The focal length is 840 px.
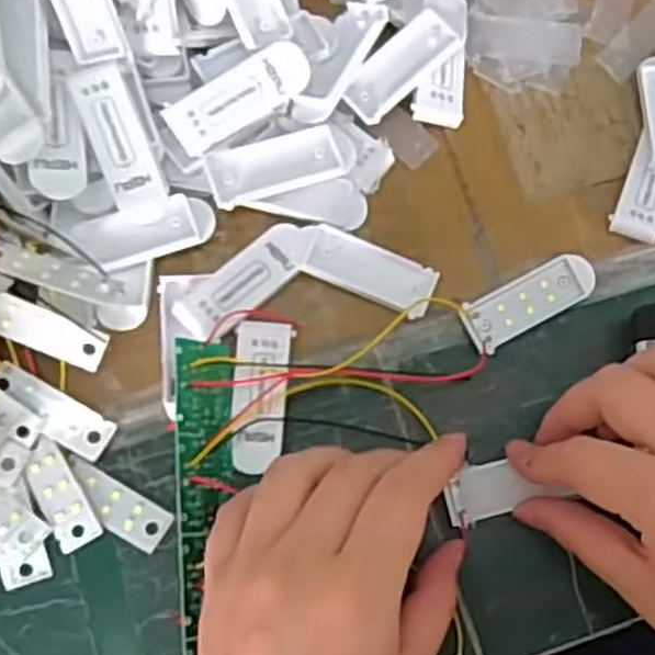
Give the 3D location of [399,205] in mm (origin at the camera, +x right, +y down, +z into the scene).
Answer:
(32, -49, 351)

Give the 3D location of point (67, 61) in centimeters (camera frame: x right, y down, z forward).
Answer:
(-9.3, -9.6, 34.0)

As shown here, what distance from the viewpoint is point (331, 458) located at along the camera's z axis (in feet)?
0.924

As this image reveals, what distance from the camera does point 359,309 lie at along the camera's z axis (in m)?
0.339

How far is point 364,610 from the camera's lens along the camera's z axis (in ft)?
0.774

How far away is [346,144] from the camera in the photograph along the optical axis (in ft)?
1.135

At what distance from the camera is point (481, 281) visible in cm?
33.6

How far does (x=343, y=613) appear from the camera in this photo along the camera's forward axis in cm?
23.5

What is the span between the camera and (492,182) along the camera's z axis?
35.1 centimetres

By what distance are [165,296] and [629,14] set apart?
0.767ft

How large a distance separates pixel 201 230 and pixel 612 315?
16.8cm

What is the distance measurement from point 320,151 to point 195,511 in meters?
0.148

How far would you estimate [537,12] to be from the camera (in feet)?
1.190

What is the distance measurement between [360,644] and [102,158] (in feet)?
0.673

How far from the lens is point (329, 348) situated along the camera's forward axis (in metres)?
0.334

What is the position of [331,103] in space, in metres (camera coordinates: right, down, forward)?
(0.004, -0.087, 0.346)

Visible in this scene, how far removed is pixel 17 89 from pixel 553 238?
0.679 feet

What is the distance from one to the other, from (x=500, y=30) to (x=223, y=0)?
0.372ft
